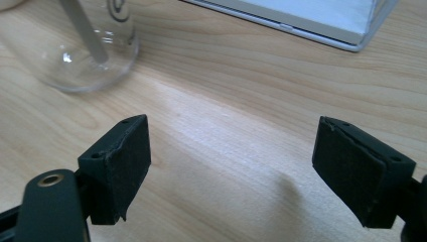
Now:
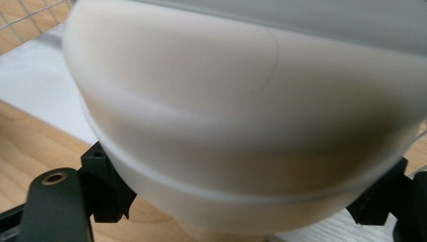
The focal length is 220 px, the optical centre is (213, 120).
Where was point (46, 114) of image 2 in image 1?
out of view
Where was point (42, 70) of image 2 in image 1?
out of view
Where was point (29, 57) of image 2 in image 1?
out of view
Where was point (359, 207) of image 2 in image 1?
on the gripper
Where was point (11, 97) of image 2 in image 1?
out of view
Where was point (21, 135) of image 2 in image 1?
out of view
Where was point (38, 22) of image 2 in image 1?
out of view
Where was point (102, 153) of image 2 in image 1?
on the gripper
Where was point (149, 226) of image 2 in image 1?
[183, 22]
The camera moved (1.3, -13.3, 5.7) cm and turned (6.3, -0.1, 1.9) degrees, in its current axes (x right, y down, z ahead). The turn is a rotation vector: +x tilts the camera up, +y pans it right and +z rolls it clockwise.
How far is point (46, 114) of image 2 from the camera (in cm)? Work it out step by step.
In image 1: out of view, so can't triangulate
Estimated depth ≈ 18.7 cm
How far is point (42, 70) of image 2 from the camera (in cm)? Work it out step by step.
In image 1: out of view, so can't triangulate
Estimated depth ≈ 22.6 cm
